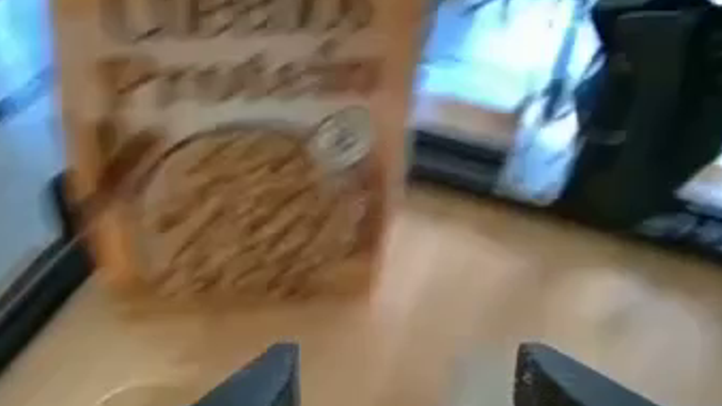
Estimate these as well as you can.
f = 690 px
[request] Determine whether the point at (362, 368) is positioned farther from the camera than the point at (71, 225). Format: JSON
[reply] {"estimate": false}
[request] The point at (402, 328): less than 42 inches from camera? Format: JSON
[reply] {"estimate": true}
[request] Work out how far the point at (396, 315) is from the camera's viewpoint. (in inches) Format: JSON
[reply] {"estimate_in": 20.9}
